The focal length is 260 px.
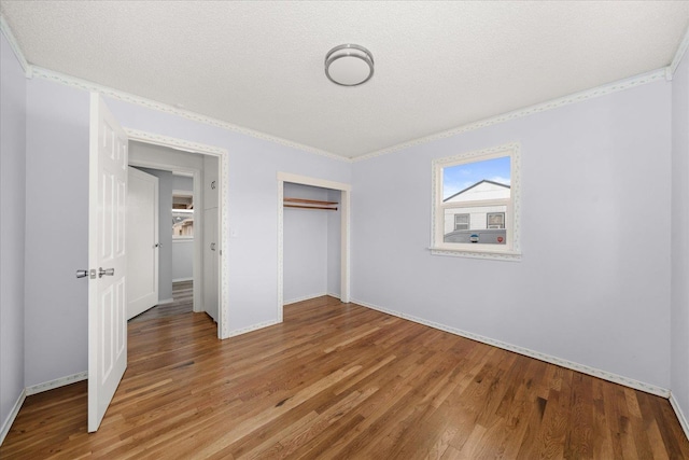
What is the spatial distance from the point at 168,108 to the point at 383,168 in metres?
2.77

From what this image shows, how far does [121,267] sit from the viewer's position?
2.12m

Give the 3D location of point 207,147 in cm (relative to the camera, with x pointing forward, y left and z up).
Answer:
(288, 154, 93)

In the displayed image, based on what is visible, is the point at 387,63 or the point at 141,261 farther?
the point at 141,261

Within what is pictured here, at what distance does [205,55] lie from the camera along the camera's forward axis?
186 centimetres

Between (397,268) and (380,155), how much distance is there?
5.79 feet

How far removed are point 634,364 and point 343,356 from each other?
2.41 meters

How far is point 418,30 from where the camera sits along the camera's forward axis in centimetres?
162

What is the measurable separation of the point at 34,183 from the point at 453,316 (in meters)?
4.14

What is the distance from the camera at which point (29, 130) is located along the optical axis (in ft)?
6.40

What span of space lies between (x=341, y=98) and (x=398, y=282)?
254cm

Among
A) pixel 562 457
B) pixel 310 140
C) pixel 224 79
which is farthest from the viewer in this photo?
pixel 310 140

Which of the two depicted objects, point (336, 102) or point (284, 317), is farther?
point (284, 317)

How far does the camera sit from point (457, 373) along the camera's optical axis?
2.30 metres

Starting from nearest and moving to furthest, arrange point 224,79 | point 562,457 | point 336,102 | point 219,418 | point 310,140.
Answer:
1. point 562,457
2. point 219,418
3. point 224,79
4. point 336,102
5. point 310,140

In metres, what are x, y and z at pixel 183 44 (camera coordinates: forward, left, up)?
(1.75, 1.10, 1.26)

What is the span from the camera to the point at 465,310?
9.97ft

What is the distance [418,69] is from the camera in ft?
6.59

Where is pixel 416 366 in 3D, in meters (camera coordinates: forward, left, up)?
(2.40, -0.67, -1.28)

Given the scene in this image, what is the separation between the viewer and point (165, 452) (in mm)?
1457

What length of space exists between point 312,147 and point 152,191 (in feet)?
8.64

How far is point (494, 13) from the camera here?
1488mm

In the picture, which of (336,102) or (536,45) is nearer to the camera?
(536,45)
